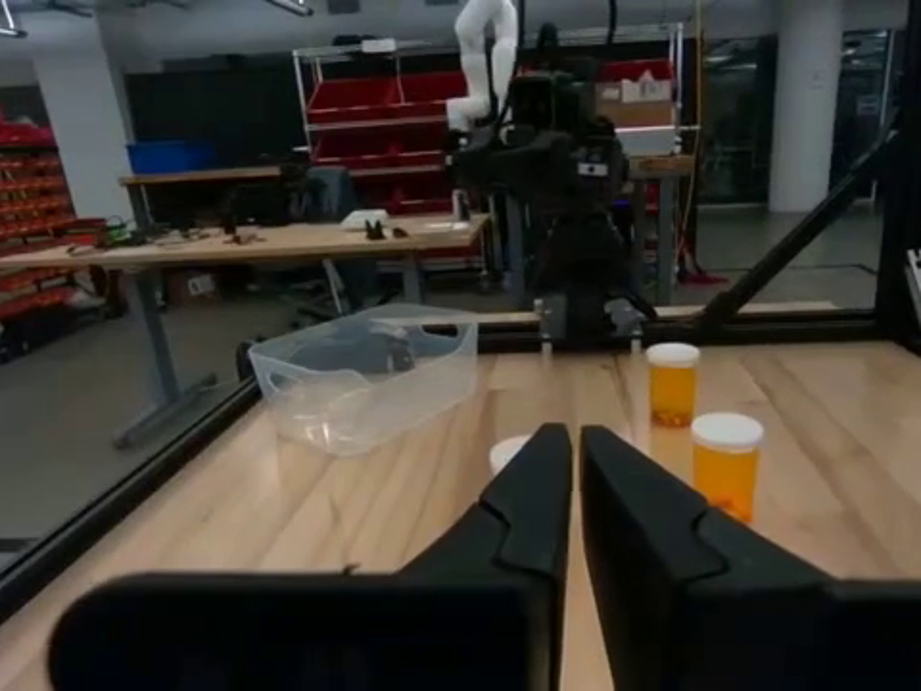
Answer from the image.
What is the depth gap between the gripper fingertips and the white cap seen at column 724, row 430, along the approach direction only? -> Around 0.267 m forward.
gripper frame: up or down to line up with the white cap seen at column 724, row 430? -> Shift down.
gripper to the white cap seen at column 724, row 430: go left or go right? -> Pretty sure it's right.
